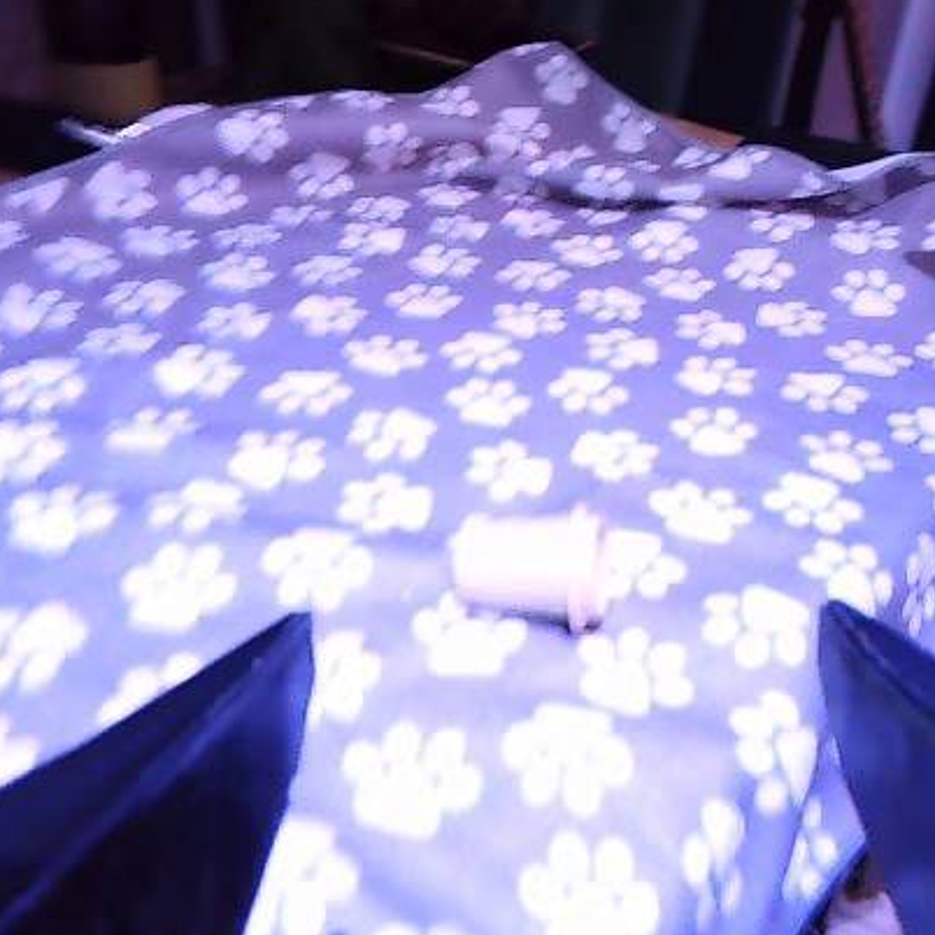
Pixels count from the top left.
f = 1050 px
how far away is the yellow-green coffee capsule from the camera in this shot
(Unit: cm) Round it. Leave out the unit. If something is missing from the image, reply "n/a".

n/a

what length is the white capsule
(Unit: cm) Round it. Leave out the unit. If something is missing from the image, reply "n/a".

5

